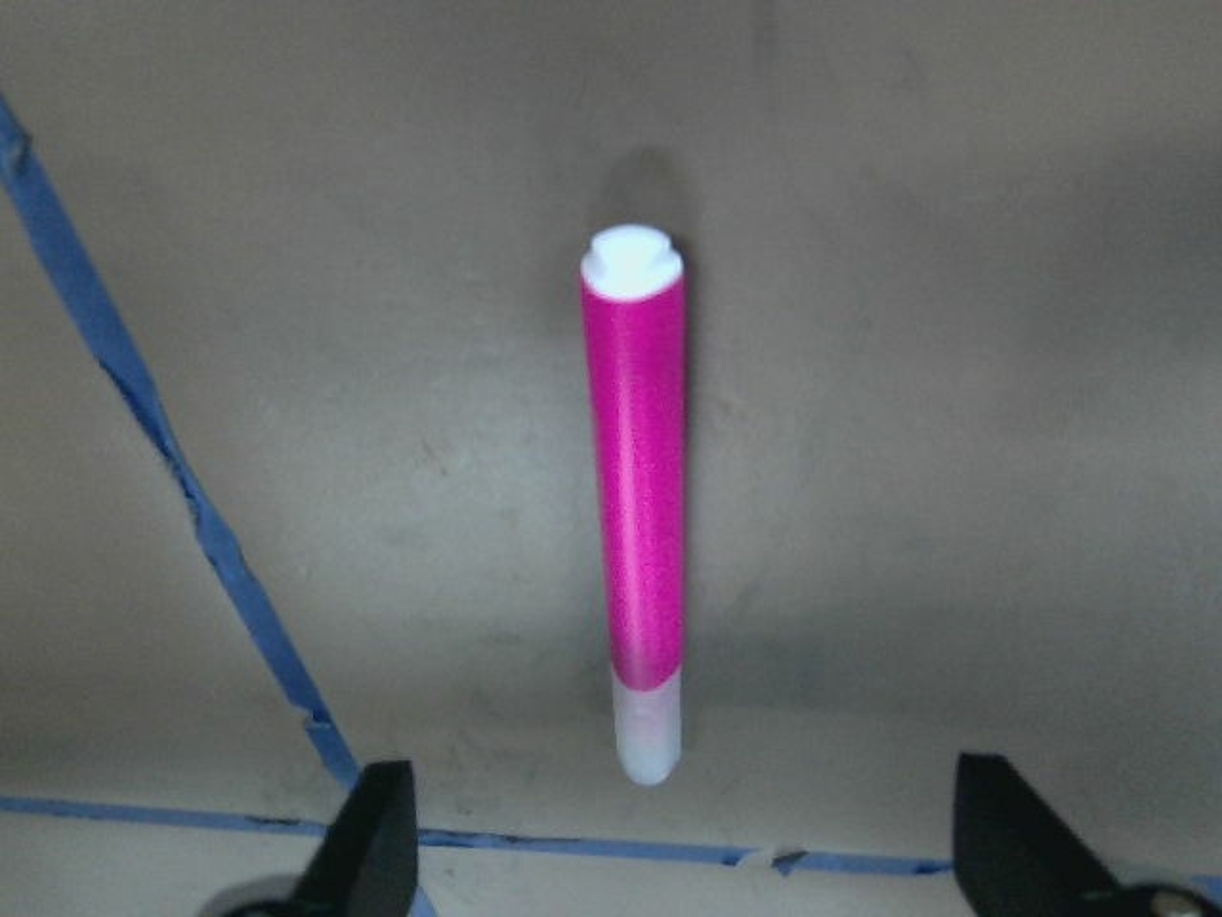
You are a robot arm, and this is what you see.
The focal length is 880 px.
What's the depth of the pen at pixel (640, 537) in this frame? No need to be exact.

6 in

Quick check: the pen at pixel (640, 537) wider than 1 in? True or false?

False

